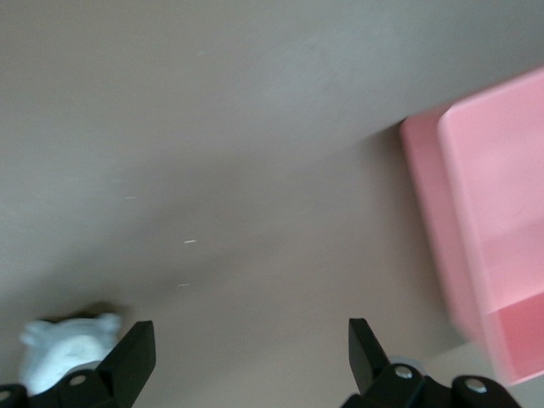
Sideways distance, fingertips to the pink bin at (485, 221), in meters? 0.290 to the right
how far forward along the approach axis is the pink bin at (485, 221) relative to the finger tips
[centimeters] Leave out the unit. 26.2
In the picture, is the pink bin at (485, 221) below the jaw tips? no
